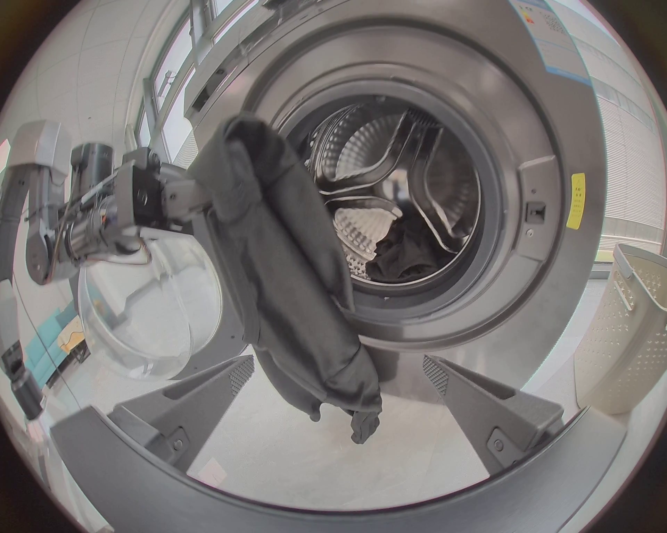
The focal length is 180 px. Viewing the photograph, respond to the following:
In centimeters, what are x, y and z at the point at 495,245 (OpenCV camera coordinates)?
(16.9, -2.2, 14.9)

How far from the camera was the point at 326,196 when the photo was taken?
546 millimetres

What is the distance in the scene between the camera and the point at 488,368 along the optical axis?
218mm

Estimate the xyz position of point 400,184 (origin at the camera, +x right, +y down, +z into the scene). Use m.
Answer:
(0.163, -0.204, 0.408)

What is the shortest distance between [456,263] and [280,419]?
1.930ft

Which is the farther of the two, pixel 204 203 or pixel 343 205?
pixel 343 205

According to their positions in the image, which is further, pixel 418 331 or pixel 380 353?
pixel 380 353

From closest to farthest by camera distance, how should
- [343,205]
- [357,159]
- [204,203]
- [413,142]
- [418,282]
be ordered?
1. [204,203]
2. [418,282]
3. [413,142]
4. [357,159]
5. [343,205]

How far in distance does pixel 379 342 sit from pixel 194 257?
0.349m

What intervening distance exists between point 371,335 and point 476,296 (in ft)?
0.606

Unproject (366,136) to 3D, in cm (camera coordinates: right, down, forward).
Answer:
(8.5, -34.2, 40.7)

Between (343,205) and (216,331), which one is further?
(343,205)

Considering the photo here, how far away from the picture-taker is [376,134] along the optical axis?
0.392m

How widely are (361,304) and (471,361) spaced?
0.693 ft

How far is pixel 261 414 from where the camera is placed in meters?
0.432

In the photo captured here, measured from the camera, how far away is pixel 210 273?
27.2cm

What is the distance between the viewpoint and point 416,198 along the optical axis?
0.405m

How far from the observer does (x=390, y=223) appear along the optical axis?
1.608 ft

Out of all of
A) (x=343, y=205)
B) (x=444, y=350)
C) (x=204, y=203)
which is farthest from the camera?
(x=343, y=205)

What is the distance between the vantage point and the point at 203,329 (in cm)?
27.6

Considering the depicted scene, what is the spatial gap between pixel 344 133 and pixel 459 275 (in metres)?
0.458

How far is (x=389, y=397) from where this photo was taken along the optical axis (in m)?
0.406

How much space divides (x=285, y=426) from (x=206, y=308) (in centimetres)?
40.2
